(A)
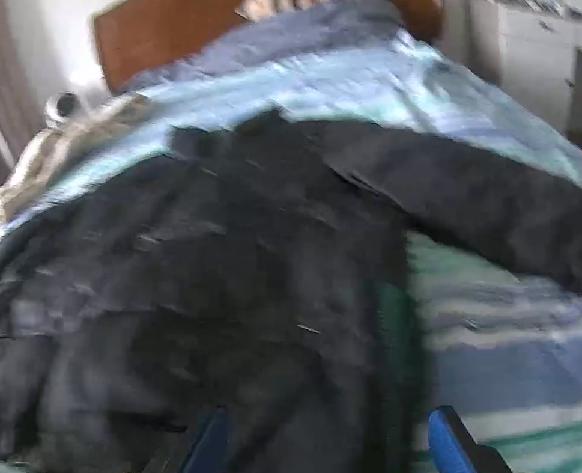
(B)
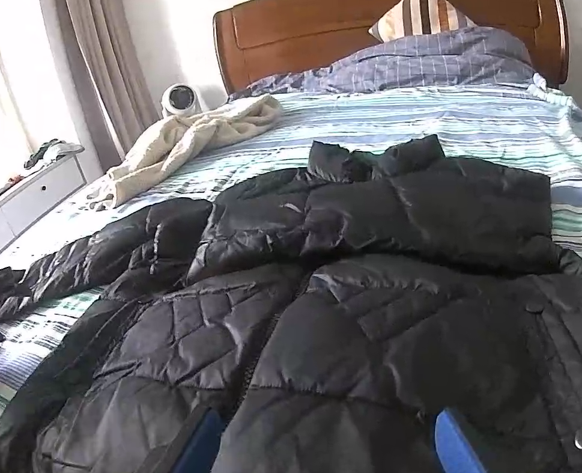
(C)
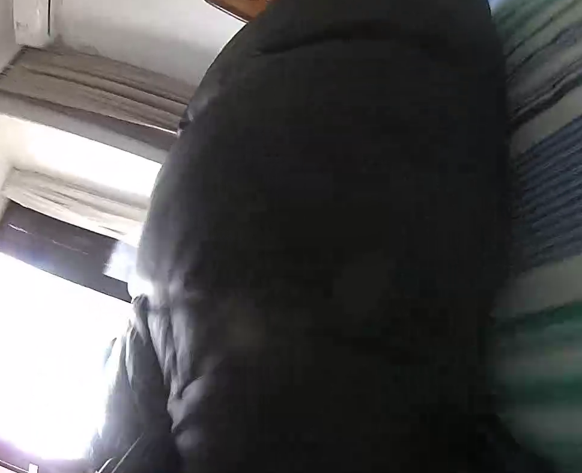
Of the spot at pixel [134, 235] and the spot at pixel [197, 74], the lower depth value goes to the spot at pixel [197, 74].
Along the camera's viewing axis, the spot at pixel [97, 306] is 258.1 cm out.
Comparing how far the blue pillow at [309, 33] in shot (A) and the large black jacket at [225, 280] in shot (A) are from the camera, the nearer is the large black jacket.
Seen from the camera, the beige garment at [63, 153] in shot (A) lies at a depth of 82.6 cm.
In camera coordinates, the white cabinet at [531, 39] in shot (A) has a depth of 121.5 cm.
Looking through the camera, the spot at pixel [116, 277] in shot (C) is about 272.0 cm away.
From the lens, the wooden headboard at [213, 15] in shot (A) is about 160.7 cm away.
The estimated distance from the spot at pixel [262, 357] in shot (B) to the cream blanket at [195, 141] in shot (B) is 78.4 cm.
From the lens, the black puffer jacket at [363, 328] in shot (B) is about 22.5 cm away.
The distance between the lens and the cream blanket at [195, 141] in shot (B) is 90.0 cm.
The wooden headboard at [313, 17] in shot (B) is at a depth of 166.2 cm.
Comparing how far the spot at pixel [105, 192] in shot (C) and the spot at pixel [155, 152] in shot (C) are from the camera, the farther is the spot at pixel [105, 192] in shot (C).
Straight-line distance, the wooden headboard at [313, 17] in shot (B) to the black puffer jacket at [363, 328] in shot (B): 186.5 cm.
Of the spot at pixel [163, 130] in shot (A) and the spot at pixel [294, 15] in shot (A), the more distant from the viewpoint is the spot at pixel [294, 15] in shot (A).
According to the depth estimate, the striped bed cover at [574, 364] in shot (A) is 18.7 cm from the camera.
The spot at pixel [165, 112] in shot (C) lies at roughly 218.7 cm from the camera.
